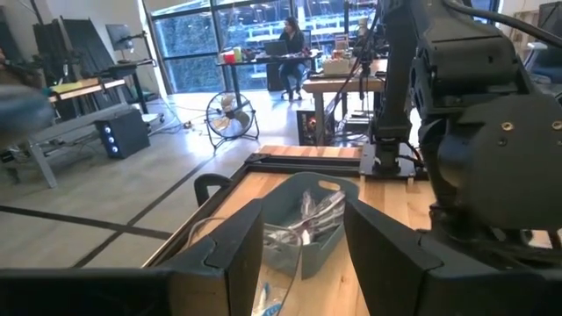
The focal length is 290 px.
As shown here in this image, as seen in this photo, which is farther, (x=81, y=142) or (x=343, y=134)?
(x=81, y=142)

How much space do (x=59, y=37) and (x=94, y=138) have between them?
123.8 centimetres

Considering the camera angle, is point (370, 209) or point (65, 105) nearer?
point (370, 209)

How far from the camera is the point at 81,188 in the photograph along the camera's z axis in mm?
2835

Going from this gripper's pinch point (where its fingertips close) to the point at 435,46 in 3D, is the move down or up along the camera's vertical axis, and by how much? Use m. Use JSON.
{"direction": "up", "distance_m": 0.114}

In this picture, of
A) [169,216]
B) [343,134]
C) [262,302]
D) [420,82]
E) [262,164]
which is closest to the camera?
[420,82]

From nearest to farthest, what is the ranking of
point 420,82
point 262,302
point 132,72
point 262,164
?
point 420,82 < point 262,302 < point 262,164 < point 132,72

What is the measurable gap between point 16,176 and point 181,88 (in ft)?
9.311

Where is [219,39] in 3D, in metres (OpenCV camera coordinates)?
(-1.053, -2.025, 4.748)

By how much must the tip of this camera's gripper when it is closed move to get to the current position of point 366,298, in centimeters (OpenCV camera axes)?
(1.5, 2.3, -2.4)

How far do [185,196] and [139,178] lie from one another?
773 millimetres

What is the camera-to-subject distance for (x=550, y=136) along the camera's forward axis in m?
0.159

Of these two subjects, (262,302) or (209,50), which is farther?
(209,50)

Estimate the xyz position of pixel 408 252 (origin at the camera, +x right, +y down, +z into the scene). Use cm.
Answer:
(2.9, 2.1, 6.5)

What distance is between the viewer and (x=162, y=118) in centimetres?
457.3

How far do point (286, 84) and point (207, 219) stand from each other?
398.8 cm

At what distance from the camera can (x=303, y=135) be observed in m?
2.754

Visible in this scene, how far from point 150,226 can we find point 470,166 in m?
2.295

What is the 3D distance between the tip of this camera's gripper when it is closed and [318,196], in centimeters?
48.6

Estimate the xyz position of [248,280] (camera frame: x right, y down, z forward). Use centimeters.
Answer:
(-0.9, 3.2, 7.6)

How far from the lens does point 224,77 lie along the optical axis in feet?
16.159

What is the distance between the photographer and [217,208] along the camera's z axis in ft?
2.145

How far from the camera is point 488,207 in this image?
0.166 m

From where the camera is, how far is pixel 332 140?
2582mm

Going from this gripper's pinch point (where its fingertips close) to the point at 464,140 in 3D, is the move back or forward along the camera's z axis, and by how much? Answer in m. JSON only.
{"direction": "forward", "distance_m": 0.073}

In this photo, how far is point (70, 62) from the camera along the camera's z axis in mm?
3264

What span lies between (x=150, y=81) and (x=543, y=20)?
5.402 metres
